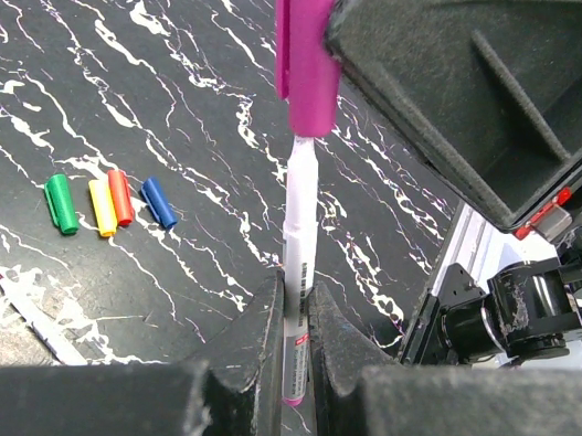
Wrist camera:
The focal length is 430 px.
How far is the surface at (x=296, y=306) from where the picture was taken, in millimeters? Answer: It's about 135mm away.
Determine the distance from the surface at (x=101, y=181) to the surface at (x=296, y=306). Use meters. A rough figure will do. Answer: Somewhere around 0.24m.
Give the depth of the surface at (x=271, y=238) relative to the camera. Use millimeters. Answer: I'd estimate 402mm.
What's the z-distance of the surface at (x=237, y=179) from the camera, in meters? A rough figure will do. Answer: I'd estimate 0.41m.
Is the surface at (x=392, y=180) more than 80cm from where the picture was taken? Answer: no
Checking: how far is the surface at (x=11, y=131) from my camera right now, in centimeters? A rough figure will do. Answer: Close to 31cm.
